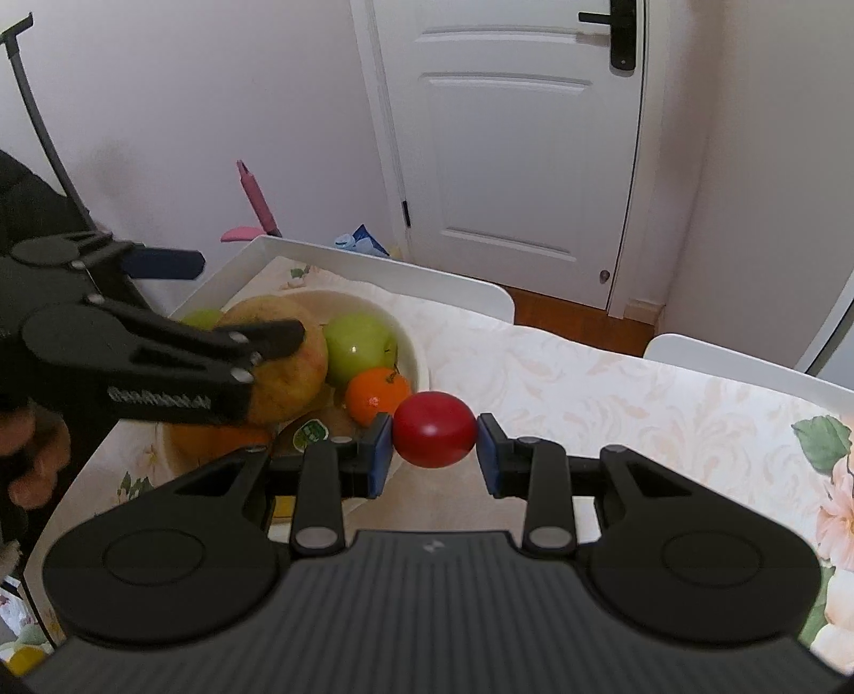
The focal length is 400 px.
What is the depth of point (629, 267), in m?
1.150
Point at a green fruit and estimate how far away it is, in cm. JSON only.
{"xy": [360, 343], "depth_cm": 24.4}
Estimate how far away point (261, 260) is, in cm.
38.9
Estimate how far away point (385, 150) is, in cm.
124.6
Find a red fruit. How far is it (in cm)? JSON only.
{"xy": [434, 427], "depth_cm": 12.9}
